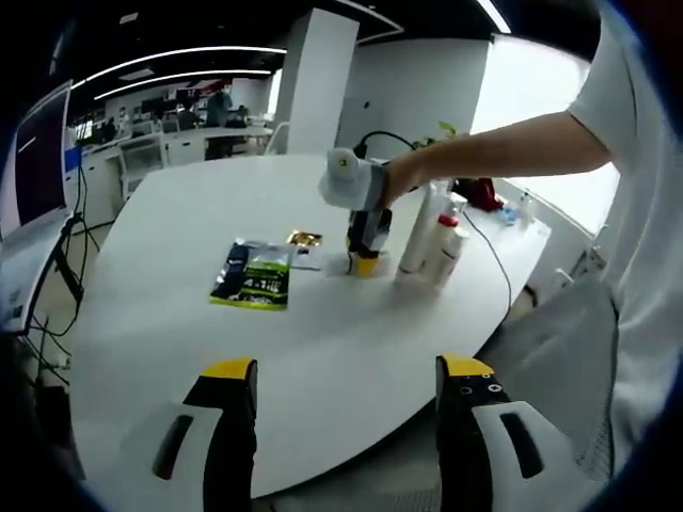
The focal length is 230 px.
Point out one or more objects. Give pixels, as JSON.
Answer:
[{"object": "white short sleeve", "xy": [619, 96]}]

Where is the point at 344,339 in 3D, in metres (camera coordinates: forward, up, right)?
(0.276, -0.107, -0.002)

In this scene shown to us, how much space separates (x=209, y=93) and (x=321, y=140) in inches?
135.45

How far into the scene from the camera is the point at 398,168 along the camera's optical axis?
0.267 m

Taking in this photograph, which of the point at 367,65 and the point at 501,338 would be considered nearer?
the point at 501,338

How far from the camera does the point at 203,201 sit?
0.526m

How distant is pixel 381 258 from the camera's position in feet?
1.317

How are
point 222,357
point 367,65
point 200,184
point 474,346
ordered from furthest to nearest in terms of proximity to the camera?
point 367,65
point 200,184
point 474,346
point 222,357

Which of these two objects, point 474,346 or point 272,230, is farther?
point 272,230

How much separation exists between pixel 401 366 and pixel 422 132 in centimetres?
294.7

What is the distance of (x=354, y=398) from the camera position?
0.696 ft

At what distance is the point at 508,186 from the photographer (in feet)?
6.054

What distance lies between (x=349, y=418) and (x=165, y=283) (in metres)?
0.332

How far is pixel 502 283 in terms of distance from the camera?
451 millimetres

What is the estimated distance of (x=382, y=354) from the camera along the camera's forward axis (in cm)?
26.5

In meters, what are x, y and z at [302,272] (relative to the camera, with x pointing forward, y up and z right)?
(0.369, -0.027, -0.071)

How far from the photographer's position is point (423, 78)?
2.143 m

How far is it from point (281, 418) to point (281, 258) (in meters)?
0.265
